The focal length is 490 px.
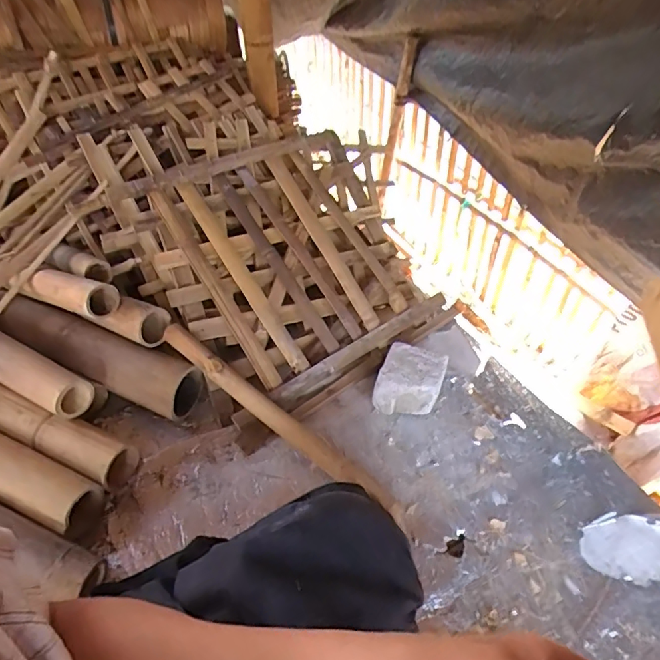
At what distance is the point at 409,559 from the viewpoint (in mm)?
612

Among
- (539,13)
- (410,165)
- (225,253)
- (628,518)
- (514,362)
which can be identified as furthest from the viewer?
(410,165)

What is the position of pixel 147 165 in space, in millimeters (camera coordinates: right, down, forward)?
(-392, -352, 1050)

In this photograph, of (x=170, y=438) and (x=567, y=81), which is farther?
(x=567, y=81)

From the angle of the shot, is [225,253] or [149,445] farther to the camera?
[225,253]

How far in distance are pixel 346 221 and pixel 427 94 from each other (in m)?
1.24

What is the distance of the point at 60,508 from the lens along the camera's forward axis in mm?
694

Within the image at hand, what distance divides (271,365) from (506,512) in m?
0.49

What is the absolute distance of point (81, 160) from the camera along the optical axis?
103.6 cm

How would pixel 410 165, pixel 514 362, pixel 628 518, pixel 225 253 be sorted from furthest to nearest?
1. pixel 410 165
2. pixel 514 362
3. pixel 225 253
4. pixel 628 518

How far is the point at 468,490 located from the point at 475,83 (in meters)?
1.39

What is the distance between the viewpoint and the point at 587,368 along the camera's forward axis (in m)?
1.52

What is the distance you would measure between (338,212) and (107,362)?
1.889 feet

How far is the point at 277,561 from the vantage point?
598 mm

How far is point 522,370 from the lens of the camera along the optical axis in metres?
1.70

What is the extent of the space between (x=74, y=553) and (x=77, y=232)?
0.69 meters

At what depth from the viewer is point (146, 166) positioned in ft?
3.44

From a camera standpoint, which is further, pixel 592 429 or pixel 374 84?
pixel 374 84

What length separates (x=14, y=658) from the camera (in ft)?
0.89

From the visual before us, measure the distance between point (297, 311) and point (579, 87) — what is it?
0.98 metres

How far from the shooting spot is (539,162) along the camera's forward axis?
4.698 ft

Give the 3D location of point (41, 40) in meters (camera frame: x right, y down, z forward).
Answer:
(-0.663, -0.664, 1.125)

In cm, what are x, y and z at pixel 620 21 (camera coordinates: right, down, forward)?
(67.7, -71.9, 114.2)
